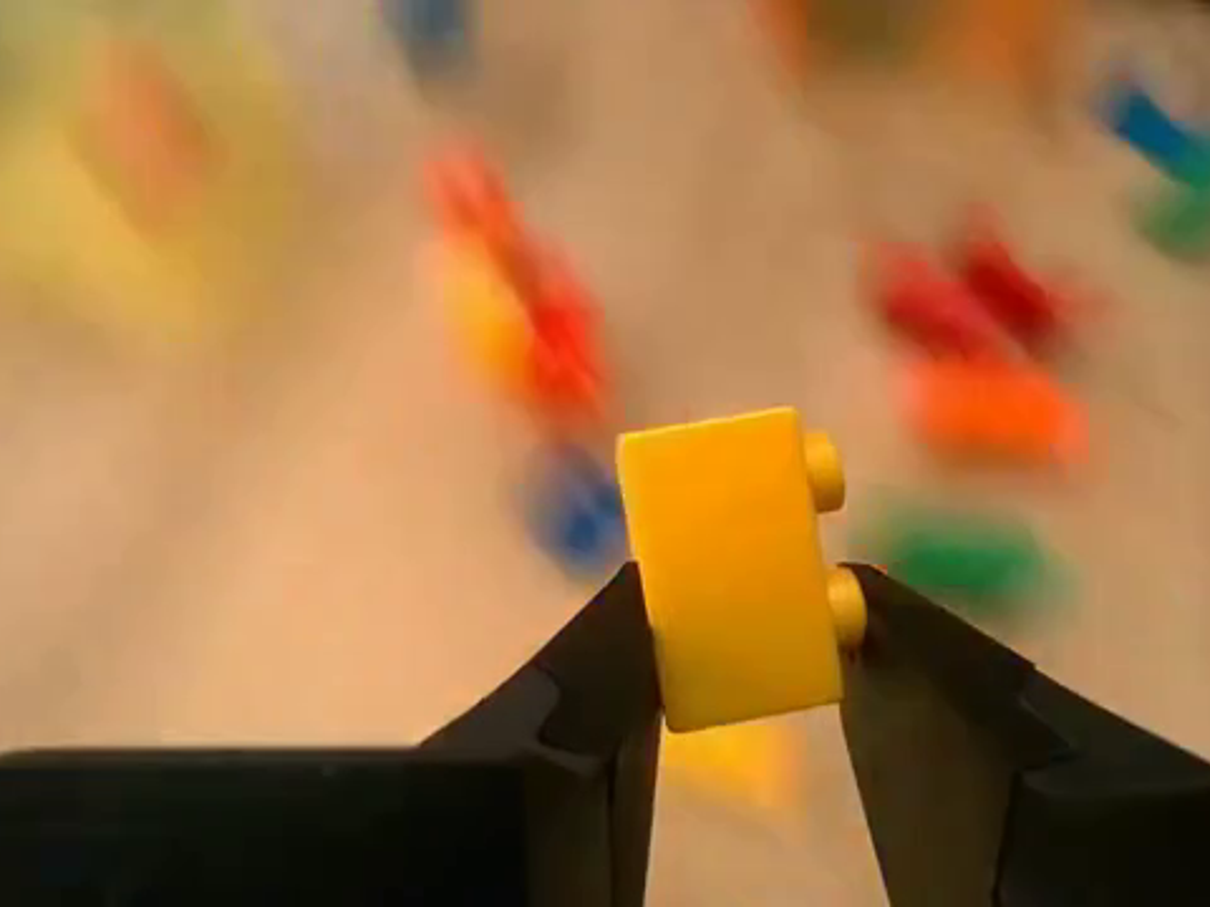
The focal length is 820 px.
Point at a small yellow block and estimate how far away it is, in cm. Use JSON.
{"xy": [724, 565], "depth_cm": 8.7}
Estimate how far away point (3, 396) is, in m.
0.31
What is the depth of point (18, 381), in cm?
31.4
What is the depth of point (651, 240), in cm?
38.3
